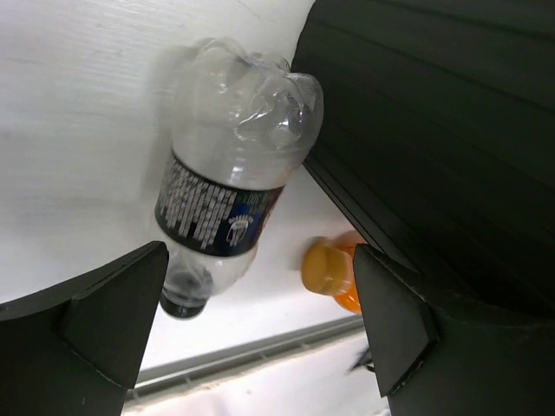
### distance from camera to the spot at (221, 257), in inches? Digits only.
6.5

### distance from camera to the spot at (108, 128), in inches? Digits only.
6.1

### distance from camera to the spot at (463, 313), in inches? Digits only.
2.8

